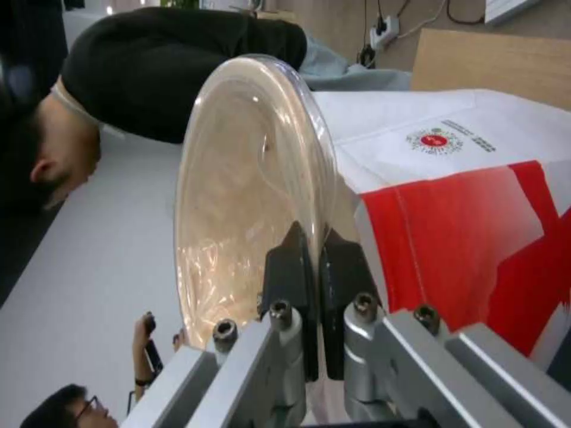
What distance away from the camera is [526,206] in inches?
7.57

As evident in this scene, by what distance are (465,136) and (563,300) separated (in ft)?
0.379

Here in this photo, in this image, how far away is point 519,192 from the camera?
194mm

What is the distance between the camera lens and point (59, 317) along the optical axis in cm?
322.4

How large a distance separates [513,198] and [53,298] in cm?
431.2

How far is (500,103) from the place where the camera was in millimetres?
311

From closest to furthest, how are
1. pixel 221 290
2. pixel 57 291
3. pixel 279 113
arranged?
pixel 279 113, pixel 221 290, pixel 57 291

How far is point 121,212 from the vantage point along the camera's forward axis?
13.164ft

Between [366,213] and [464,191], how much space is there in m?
0.068

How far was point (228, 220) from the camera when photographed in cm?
21.9

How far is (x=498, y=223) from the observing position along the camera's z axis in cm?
18.3

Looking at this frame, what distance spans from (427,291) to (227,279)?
14.1cm

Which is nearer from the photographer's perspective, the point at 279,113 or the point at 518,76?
the point at 279,113

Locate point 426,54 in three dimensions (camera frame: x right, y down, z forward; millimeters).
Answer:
(248, -217, 497)

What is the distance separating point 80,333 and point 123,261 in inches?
32.14

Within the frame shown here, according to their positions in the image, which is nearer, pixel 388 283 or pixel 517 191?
pixel 388 283

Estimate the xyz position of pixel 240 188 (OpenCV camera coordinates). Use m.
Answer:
(-0.031, -0.017, 0.206)

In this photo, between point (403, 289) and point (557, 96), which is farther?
point (557, 96)

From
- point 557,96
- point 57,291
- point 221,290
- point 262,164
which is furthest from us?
point 57,291

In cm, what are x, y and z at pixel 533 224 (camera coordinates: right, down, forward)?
(16.7, 0.2, 19.1)

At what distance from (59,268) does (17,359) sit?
35.25 inches

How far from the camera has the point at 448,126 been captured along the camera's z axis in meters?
0.265

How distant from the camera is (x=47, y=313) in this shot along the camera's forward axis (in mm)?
3230
